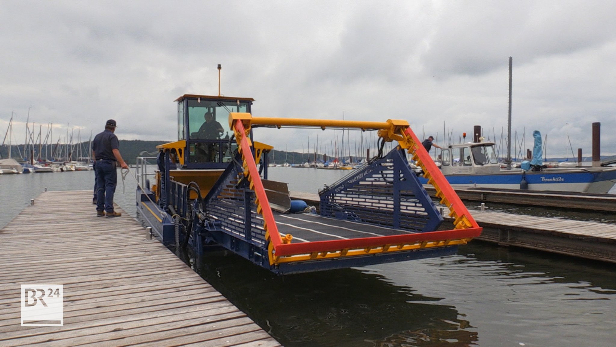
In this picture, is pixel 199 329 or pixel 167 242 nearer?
pixel 199 329

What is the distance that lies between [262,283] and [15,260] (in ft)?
12.3

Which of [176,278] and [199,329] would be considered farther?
[176,278]

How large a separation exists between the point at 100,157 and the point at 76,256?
3832mm

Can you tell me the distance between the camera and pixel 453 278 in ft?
25.2

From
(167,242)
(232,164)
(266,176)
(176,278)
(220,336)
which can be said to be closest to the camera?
(220,336)

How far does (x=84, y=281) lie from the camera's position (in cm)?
502

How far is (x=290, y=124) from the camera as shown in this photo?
615 centimetres

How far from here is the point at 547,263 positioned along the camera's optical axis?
8.56 m

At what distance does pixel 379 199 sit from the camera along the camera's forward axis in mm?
7430

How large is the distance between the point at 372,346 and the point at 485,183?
1864 centimetres

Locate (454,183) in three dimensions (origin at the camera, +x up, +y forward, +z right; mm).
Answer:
(-533, 22703, 7968)

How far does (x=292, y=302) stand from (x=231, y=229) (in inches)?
57.4

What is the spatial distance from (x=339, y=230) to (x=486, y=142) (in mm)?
17206

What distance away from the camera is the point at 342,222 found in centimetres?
786

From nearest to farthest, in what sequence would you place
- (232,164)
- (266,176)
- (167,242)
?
(232,164), (167,242), (266,176)

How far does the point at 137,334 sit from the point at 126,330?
137 mm

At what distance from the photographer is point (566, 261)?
859cm

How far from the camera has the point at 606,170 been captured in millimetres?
18234

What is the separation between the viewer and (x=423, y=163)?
6.40 metres

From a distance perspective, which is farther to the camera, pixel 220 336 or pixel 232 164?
pixel 232 164

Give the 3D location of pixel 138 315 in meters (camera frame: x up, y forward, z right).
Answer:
(-1.35, 3.95, -1.61)

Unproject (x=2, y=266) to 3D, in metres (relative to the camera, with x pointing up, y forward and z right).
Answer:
(-1.27, 5.69, -4.18)
